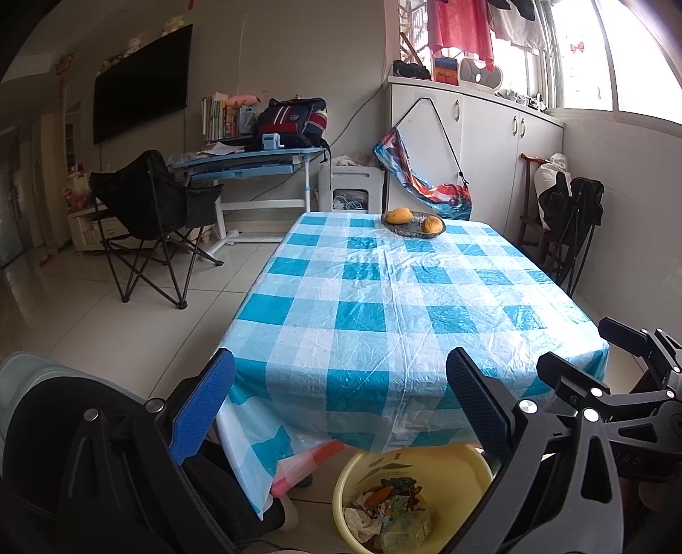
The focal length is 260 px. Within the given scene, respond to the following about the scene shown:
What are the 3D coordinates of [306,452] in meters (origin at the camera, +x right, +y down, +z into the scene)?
(-0.047, 0.249, 0.313)

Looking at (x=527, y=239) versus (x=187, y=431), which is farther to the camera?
(x=527, y=239)

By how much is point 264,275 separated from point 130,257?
171.5 cm

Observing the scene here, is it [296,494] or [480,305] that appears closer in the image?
[480,305]

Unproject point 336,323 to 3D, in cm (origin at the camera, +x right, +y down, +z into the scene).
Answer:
(-0.3, 4.9, 28.2)

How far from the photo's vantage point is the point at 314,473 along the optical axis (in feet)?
1.531

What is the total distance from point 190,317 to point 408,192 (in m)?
1.248

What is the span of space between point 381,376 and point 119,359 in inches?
39.62

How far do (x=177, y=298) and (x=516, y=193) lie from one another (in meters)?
1.968

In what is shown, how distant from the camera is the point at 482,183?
4.294 feet

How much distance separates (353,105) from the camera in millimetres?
1352

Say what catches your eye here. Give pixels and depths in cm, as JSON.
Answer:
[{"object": "table", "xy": [384, 298], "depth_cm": 32.6}, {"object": "black folding chair", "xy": [149, 213], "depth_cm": 79.7}, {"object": "dark bowl", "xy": [412, 225], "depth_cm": 56.3}, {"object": "blue desk", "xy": [256, 158], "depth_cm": 115.7}, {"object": "yellow basin", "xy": [448, 469], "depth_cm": 32.6}]

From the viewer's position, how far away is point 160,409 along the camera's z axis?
6.1 centimetres

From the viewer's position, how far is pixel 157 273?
1.232 m

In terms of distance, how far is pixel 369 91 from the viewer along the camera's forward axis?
130.0cm

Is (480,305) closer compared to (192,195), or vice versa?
(480,305)

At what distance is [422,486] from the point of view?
384 millimetres

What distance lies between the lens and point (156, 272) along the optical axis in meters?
1.249
